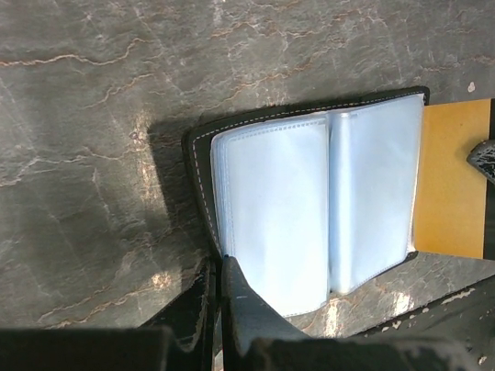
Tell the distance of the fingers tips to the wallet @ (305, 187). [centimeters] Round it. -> Estimated at 5 centimetres.
